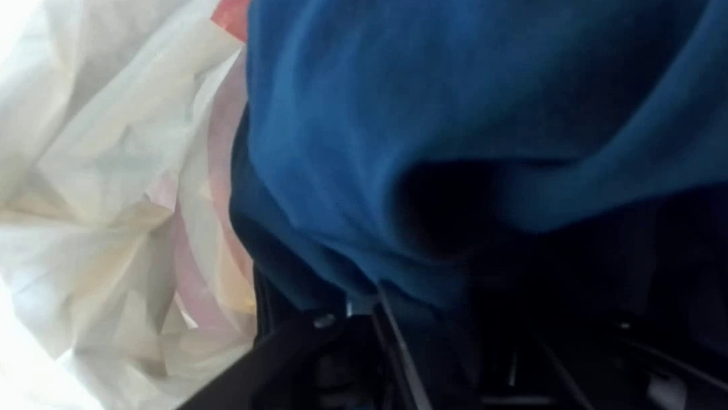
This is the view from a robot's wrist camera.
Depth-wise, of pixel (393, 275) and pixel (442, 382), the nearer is pixel (442, 382).
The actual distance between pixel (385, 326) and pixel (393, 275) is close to 1 centimeter.
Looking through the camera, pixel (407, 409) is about 9 centimeters away.
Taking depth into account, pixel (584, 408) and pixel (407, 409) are 3 centimeters apart.
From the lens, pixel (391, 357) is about 10 centimeters away.
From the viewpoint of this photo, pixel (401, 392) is 9 centimeters away.
